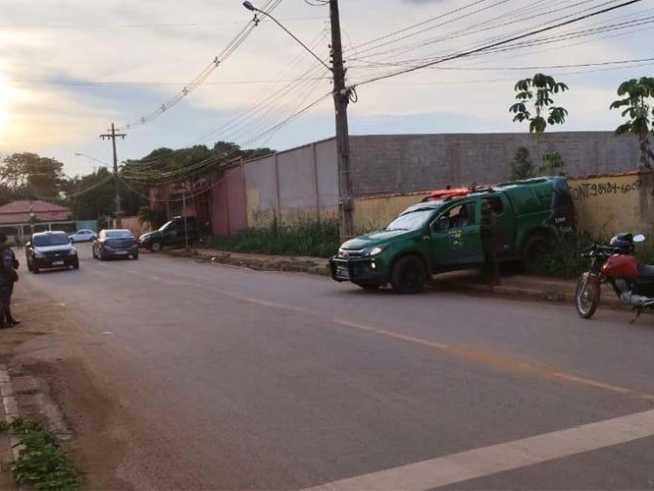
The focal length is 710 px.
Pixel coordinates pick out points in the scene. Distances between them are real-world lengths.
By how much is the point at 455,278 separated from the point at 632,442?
11738 mm

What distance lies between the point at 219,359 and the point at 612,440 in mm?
4860

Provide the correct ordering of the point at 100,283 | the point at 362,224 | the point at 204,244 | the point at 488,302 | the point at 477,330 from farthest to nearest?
the point at 204,244 → the point at 362,224 → the point at 100,283 → the point at 488,302 → the point at 477,330

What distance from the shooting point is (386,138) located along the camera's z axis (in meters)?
30.1

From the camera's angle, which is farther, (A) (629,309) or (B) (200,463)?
(A) (629,309)

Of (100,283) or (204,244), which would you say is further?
(204,244)

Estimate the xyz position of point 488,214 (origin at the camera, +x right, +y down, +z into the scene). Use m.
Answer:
(3.44, -0.66, 15.09)

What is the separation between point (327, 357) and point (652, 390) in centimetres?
354

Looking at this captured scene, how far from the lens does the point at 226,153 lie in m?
46.3

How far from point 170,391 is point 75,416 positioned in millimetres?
948

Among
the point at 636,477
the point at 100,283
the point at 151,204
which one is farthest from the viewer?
the point at 151,204

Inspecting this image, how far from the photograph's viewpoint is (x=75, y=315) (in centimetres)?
1392

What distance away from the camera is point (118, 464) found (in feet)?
17.0

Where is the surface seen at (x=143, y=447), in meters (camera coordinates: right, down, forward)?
(-1.41, 1.55, 5.53)

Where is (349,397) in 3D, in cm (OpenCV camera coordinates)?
(21, 138, 649)

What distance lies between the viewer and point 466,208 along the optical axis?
49.9 ft

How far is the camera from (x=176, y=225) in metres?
44.2

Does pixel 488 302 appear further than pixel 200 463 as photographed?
Yes

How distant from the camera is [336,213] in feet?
96.3

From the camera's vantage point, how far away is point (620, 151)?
3461 centimetres

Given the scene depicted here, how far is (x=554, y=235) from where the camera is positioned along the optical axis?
621 inches

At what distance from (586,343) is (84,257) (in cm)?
3489

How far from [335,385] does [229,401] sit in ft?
3.41
